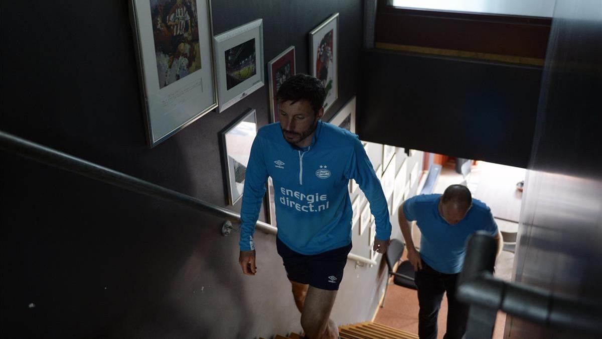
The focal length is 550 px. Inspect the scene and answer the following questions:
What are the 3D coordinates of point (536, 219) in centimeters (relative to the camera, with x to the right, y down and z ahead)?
(69, 15, 160)

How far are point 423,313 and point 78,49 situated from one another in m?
3.39

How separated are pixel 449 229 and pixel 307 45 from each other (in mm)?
1663

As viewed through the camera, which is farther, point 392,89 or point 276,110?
point 392,89

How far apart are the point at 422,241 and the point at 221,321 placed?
1.66 m

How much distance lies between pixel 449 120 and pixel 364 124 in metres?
0.86

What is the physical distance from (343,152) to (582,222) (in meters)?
1.80

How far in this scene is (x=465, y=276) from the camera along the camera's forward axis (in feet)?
1.61

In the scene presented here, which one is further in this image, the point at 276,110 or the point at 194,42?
the point at 276,110

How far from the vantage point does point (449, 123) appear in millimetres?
5309

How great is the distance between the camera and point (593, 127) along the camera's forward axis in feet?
2.25

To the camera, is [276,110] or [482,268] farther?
[276,110]

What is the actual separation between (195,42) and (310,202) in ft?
3.01

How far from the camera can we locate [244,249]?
2.71 m

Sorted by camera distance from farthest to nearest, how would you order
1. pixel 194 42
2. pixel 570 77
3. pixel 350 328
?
pixel 350 328 → pixel 194 42 → pixel 570 77

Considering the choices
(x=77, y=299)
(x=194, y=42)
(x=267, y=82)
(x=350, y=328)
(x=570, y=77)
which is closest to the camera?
(x=570, y=77)

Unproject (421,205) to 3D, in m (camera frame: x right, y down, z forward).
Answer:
(0.86, 0.25, 3.92)

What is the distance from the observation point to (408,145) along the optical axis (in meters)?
5.57

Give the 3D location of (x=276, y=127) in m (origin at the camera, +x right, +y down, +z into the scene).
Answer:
(-0.11, -0.19, 2.50)

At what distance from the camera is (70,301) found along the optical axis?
1982mm

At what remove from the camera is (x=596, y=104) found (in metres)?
0.69

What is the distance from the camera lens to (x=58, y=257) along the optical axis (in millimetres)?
1887

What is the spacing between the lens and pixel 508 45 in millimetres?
4852
